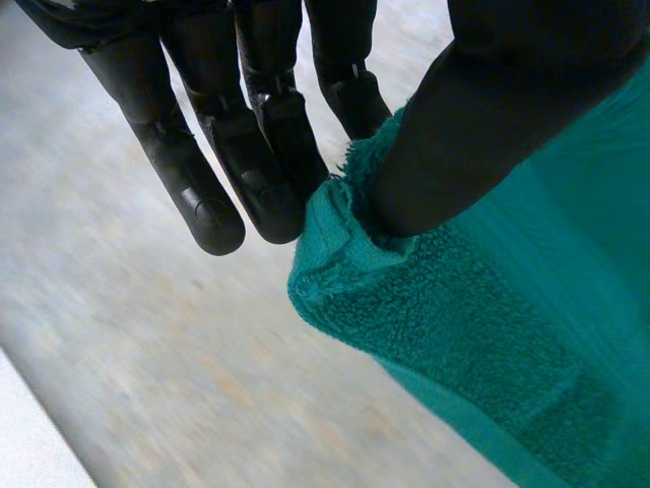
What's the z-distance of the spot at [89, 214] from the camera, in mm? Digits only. 736
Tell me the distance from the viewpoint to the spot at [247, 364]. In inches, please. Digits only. 22.4
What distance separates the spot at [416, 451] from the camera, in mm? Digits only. 481
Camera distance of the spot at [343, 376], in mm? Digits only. 531
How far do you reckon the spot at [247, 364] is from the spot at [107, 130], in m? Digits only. 0.572
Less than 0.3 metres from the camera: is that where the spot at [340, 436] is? No.
